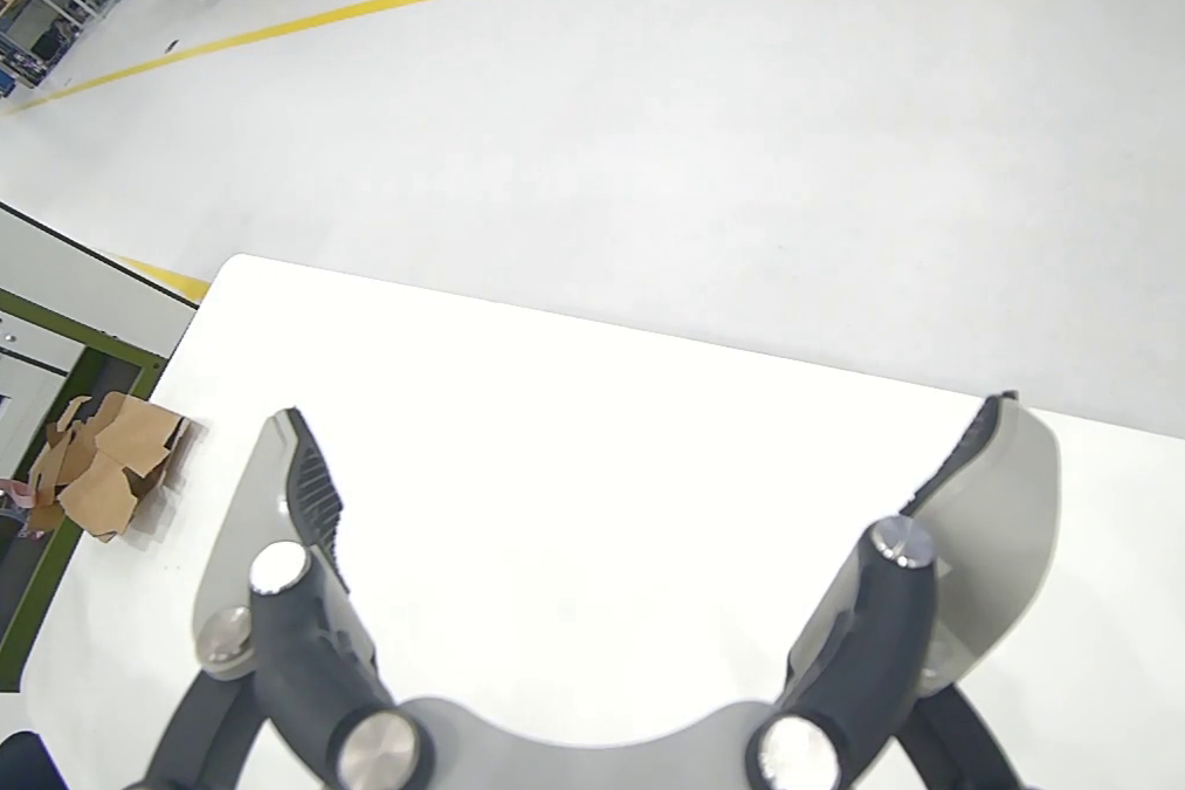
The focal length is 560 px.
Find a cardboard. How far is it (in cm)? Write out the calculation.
Position in the image: (100, 462)
Edge pixels: (77, 523), (129, 396)
Apparent span = sqrt((129 - 77)^2 + (523 - 396)^2) = 137 px
Actual span ≈ 15.3 cm
Distance from the camera = focal length * actual span / apparent span = 560 * 15.3 / 137 = 62.5 cm
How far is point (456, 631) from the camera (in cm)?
39.1
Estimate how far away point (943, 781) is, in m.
0.074
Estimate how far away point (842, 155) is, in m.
1.122
